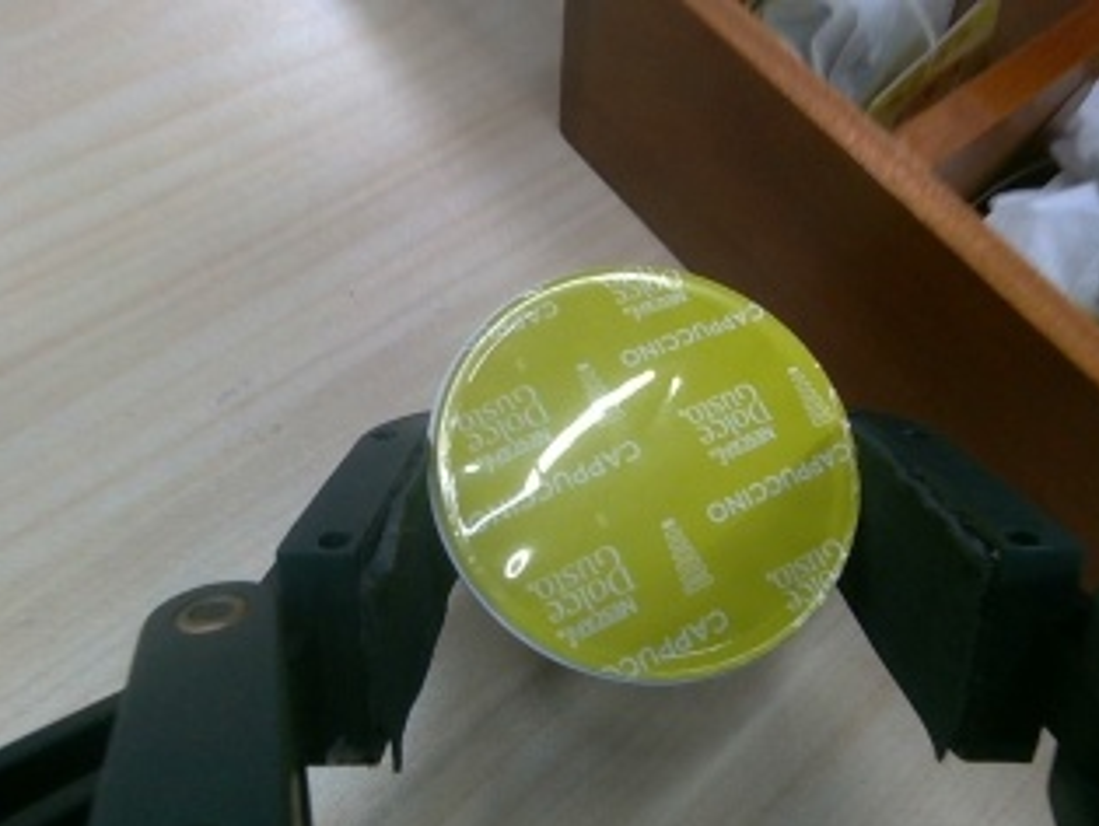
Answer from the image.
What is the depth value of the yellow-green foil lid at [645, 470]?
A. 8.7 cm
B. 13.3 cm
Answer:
A
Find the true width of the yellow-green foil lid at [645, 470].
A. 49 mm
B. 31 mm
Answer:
A
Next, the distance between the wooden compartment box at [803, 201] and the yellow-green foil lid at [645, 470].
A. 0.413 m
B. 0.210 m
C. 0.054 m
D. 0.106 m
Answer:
C
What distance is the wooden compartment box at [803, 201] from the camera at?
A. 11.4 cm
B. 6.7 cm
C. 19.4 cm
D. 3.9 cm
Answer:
A
